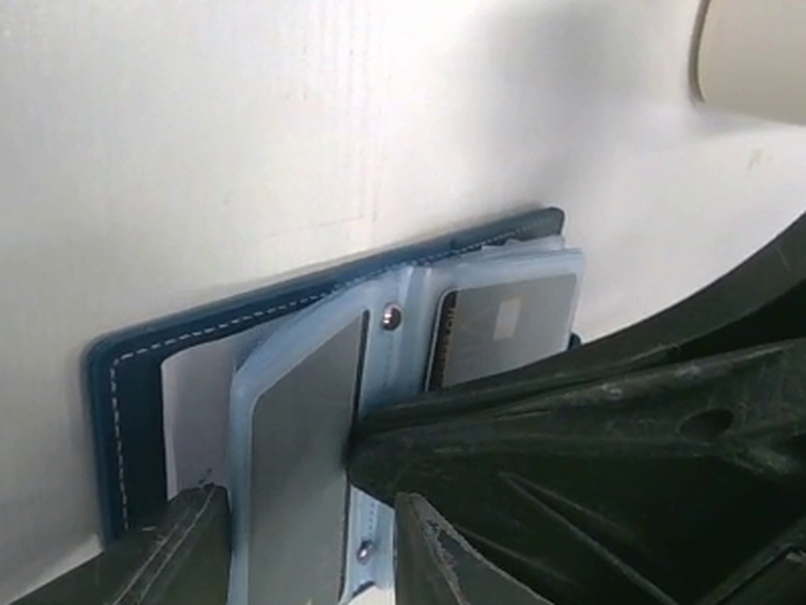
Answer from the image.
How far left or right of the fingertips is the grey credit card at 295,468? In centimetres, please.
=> 0.4 to the left
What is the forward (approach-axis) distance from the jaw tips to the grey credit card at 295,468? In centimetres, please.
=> 1.4
